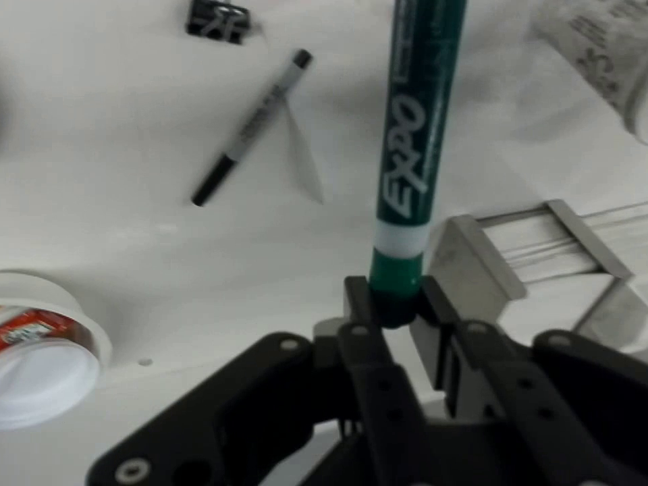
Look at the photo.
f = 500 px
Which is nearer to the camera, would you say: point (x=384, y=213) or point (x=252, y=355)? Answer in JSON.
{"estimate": "point (x=252, y=355)"}
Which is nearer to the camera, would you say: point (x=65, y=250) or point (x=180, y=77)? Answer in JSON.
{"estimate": "point (x=180, y=77)"}
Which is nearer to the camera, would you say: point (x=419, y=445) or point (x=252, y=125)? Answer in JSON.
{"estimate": "point (x=419, y=445)"}
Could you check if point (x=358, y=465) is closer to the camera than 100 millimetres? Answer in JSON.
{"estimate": true}
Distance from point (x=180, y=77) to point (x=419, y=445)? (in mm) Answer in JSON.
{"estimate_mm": 286}
